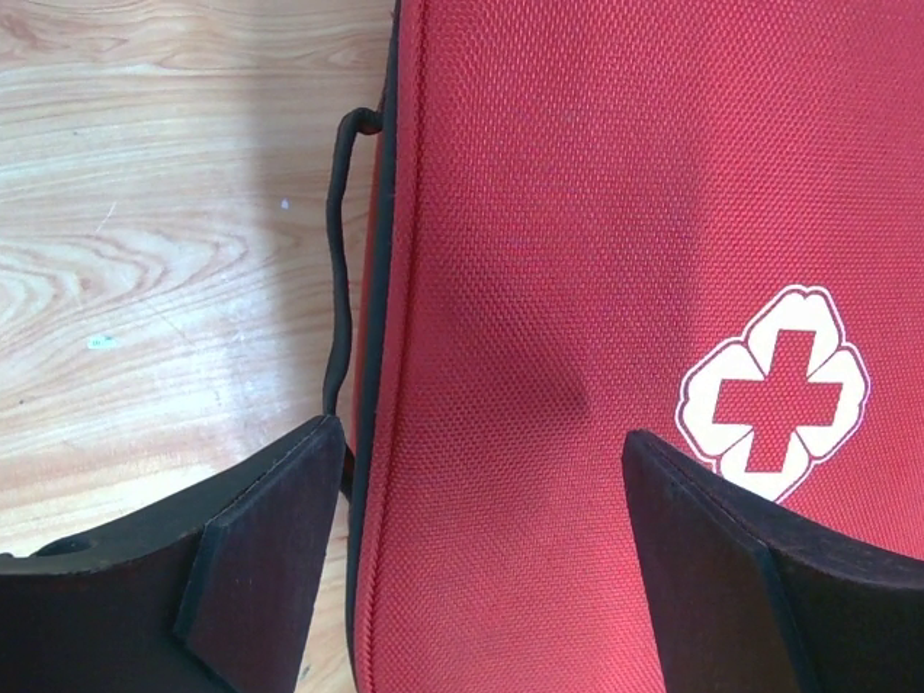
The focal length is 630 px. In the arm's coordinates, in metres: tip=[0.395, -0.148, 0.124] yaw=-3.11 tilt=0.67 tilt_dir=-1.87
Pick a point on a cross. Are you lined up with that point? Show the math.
Cross: pixel (777, 403)
Where the gripper would land if lowered straight down: (477, 429)
Gap right in the picture ≈ 0.087 m
Gap up in the picture ≈ -0.001 m
Picture right, in the arm's axes = (cos(yaw), sin(yaw)) = (cos(-3.11), sin(-3.11)) = (-1.000, -0.032)
Picture up, in the arm's axes = (-sin(yaw), cos(yaw)) = (0.032, -1.000)
Move = gap right × picture right + gap up × picture up = 0.087 × (-1.000, -0.032) + (-0.001) × (0.032, -1.000) = (-0.087, -0.002) m
Goal = tip + move = (0.395, -0.148) + (-0.087, -0.002) = (0.308, -0.150) m
Distance to move = √((-0.087)² + (-0.002)²) = 0.087 m
Lined up (within 0.02 m)? 0.087 ≥ 0.02, so no
